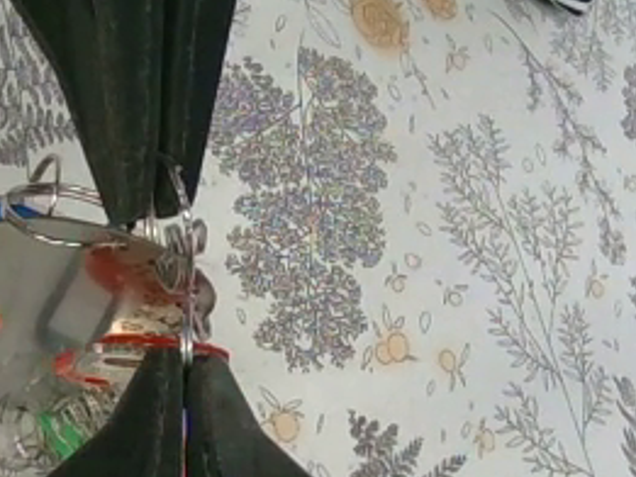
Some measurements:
Point (349, 227) appears at a camera distance of 370 mm.
Of point (600, 419) and point (130, 453), the one in front from the camera's view is point (130, 453).
The depth at point (413, 66) is 414 mm.
In this image, the depth of point (259, 195) is roughly 350 mm.
From where the picture was taken, point (18, 37) is about 314 mm away.
Point (349, 227) and point (413, 66) are 86 mm apart.
